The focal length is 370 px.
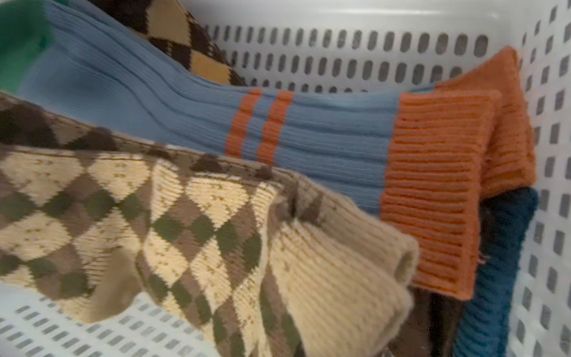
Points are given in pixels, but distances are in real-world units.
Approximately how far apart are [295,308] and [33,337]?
0.708ft

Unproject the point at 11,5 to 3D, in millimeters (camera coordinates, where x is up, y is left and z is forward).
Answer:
(94, 157, 223)

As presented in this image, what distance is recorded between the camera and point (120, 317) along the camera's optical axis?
0.242 metres

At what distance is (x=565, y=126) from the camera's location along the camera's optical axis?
0.101 metres

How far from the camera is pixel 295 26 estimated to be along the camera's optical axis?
0.715 ft

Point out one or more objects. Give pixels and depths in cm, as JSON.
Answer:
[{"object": "dark-brown argyle sock", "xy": [159, 11], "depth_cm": 23.4}]

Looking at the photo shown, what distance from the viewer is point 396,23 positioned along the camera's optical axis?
189 mm

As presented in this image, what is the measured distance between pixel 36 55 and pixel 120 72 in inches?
2.16

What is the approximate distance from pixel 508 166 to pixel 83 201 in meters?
0.152

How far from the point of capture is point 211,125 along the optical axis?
0.193 m

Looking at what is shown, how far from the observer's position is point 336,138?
157 mm

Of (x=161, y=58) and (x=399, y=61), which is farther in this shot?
(x=161, y=58)

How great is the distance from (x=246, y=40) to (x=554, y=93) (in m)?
0.177

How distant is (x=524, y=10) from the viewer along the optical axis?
14.8 cm

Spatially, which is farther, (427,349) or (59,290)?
(59,290)

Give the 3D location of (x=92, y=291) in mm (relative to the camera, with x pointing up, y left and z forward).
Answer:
(-43, 80, 164)

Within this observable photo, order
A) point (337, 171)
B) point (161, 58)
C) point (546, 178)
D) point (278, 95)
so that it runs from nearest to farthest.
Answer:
point (546, 178) < point (337, 171) < point (278, 95) < point (161, 58)

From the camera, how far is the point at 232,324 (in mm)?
123
